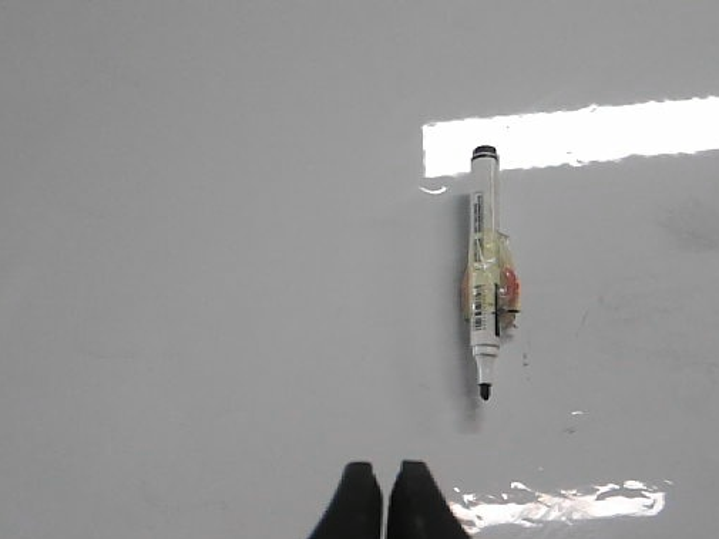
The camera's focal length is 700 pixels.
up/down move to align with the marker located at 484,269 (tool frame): down 3.2 centimetres
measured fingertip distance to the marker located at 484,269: 24.9 centimetres
